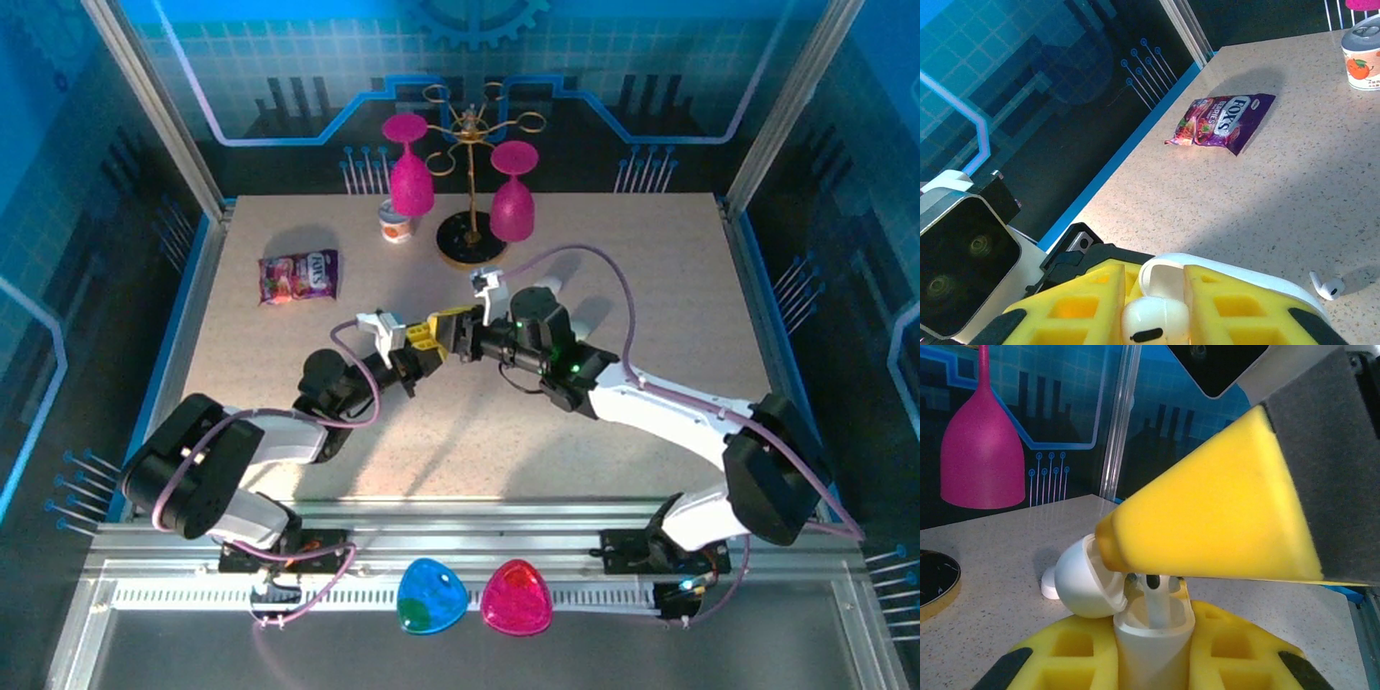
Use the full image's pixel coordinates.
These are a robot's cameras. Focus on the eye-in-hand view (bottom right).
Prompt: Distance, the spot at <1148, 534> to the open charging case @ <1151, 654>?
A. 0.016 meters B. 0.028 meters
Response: B

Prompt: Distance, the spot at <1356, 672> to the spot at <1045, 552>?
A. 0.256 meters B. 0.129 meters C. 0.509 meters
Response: C

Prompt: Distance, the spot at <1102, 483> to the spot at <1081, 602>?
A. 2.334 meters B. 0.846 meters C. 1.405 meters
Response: B

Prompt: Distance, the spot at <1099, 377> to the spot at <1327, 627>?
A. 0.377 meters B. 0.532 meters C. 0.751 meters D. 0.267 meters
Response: C

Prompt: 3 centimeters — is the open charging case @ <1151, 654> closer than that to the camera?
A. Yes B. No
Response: B

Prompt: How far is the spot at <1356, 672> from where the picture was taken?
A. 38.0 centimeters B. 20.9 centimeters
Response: A

